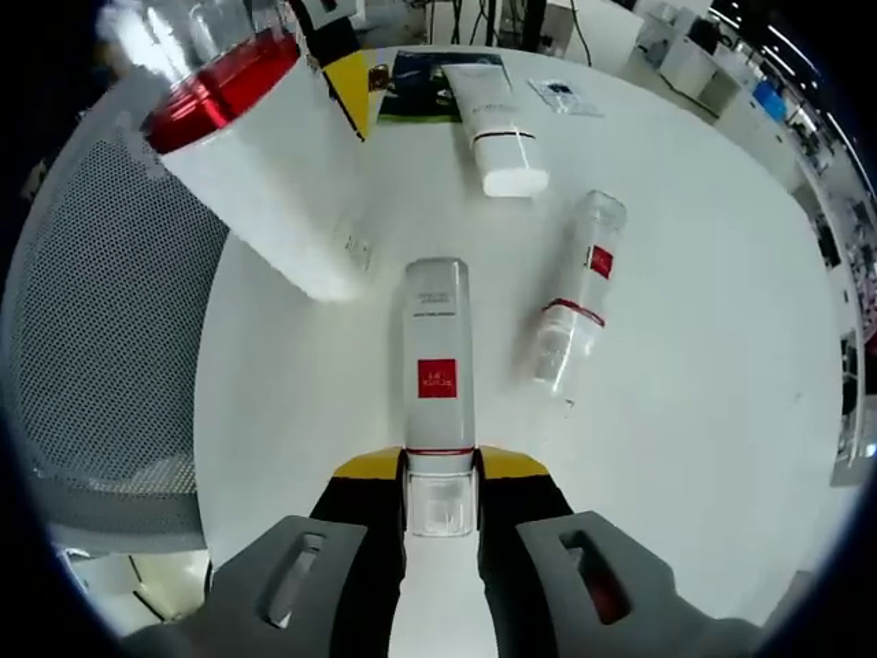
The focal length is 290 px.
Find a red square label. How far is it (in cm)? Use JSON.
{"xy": [436, 377], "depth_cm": 10.5}
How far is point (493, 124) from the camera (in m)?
0.150
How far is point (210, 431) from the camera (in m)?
0.130
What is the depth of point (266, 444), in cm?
13.0
